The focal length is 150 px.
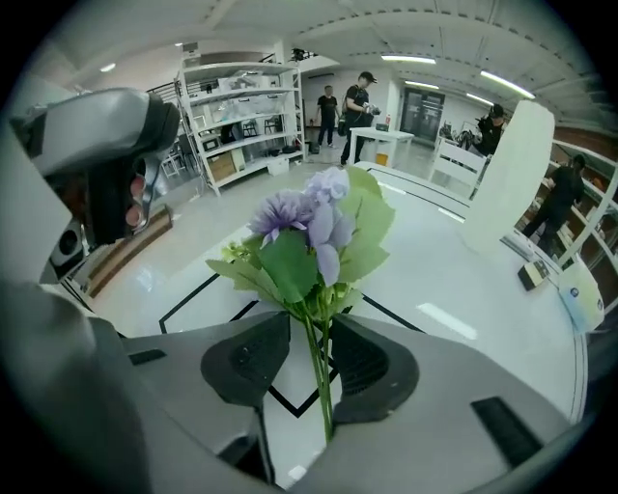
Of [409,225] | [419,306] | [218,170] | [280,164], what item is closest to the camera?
[419,306]

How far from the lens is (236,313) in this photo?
12.1 cm

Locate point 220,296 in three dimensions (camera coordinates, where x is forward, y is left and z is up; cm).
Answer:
(13.2, 9.3, -5.7)

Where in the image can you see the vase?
(507,184)

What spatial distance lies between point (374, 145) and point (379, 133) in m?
0.971

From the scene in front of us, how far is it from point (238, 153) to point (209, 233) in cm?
144.1

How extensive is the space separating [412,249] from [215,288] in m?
0.234

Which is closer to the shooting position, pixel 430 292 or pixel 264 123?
pixel 430 292

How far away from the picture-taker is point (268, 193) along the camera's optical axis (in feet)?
6.385

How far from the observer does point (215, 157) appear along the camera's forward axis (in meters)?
1.759

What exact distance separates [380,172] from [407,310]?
338 millimetres

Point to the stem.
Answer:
(319,377)

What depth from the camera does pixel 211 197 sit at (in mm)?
1998

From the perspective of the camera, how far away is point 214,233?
1.462 m

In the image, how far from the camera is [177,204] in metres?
1.943

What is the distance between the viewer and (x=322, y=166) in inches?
100.69

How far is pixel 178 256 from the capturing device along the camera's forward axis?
124.4 cm

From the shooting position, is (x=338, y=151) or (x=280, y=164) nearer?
(x=280, y=164)

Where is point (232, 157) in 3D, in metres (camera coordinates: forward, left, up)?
(1.982, 1.255, 1.340)
